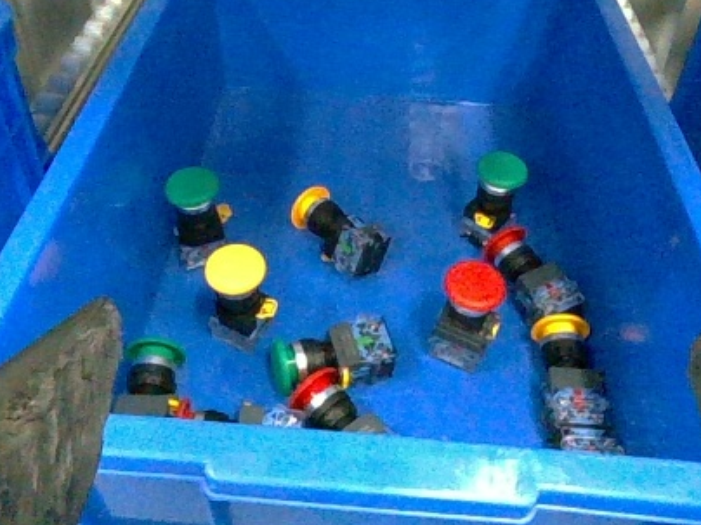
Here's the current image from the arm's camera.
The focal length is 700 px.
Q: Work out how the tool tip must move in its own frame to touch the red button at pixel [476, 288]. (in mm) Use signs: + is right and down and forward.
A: +80, +212, +268
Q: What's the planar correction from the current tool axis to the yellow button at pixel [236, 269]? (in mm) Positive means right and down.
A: -73, +206
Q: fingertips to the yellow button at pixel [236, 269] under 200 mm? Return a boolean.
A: False
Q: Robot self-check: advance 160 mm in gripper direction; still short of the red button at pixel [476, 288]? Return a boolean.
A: True
